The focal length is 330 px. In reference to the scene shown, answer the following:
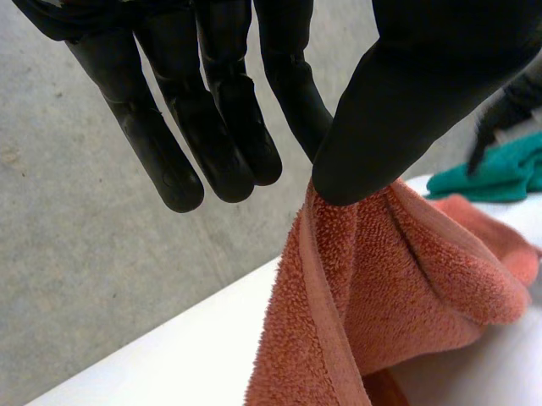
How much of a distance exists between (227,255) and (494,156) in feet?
1.835

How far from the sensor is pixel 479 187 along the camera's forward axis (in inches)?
24.20

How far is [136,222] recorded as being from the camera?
0.670 meters

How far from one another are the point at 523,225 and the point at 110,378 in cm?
69.6

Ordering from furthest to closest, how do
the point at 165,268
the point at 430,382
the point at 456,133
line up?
the point at 456,133
the point at 165,268
the point at 430,382

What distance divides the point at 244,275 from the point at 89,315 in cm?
32.2

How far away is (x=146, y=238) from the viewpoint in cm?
67.9

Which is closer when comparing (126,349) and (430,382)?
(430,382)

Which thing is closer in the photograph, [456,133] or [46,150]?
[46,150]

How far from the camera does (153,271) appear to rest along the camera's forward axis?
68.5 cm

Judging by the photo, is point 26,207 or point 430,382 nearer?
point 430,382

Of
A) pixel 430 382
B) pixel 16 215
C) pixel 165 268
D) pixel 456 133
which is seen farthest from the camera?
pixel 456 133

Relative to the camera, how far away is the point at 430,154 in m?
1.045

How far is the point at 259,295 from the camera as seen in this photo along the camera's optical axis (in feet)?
2.063

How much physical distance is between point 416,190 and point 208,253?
0.547m

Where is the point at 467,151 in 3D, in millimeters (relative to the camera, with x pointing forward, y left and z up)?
(1122, -664, 184)

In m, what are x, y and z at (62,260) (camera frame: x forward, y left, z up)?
(0.615, 0.391, -0.101)

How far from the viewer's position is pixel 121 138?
0.658m

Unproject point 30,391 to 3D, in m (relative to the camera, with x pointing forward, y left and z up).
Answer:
(0.594, 0.435, -0.334)

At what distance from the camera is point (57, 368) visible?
61.2cm

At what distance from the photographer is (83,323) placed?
63.0 centimetres

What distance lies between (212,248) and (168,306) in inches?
6.02

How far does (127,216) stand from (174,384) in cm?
34.3
